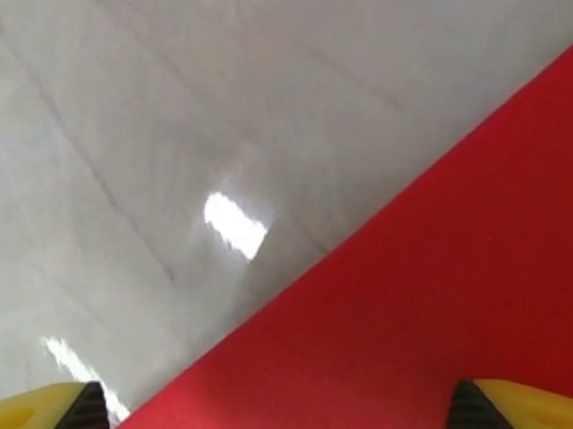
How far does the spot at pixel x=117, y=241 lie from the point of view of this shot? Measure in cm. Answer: I'd estimate 11 cm.
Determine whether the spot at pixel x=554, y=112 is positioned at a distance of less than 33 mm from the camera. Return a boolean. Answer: False
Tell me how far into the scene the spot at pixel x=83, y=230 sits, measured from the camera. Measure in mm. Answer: About 117 mm.
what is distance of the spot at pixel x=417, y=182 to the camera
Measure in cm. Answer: Somewhere near 9 cm.
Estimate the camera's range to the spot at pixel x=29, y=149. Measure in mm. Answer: Approximately 118 mm.
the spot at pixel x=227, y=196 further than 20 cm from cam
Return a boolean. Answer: False
